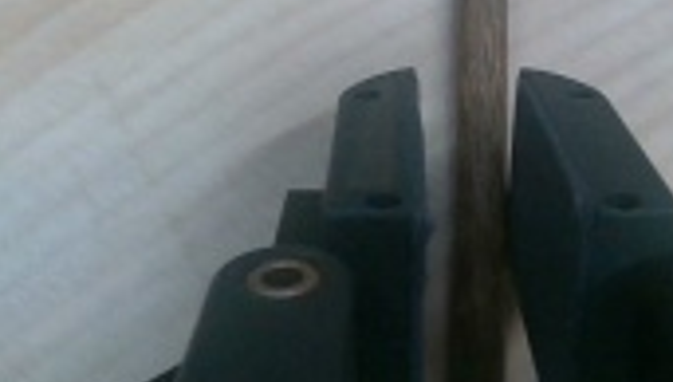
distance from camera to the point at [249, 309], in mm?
Roughly 68 mm.
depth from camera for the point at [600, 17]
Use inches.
Depth: 4.7 in.
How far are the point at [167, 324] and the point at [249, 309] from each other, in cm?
Roughly 4.4 cm in a straight line.
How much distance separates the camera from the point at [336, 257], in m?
About 0.074 m.
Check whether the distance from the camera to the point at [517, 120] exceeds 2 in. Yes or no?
Yes.
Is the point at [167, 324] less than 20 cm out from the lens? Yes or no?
Yes.
